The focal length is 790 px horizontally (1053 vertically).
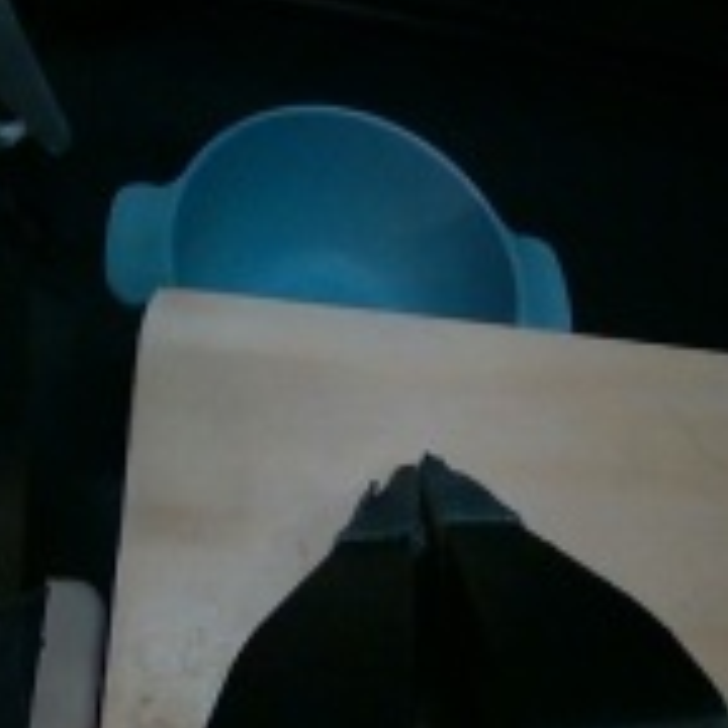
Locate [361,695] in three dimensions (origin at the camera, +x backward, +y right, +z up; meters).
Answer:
(-0.078, 0.000, -0.025)

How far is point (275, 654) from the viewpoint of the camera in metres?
0.085

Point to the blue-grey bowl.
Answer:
(336, 224)

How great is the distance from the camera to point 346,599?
3.74 inches

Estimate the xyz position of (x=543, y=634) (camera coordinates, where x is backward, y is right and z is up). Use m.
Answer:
(-0.086, 0.020, -0.022)

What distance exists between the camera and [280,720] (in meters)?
0.075

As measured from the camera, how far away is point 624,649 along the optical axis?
0.268ft

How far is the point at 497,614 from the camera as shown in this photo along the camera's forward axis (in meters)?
0.091

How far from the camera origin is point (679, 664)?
77 millimetres

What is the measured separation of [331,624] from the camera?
0.090m

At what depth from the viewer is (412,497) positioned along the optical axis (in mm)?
124

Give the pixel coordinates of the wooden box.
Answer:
(644,538)
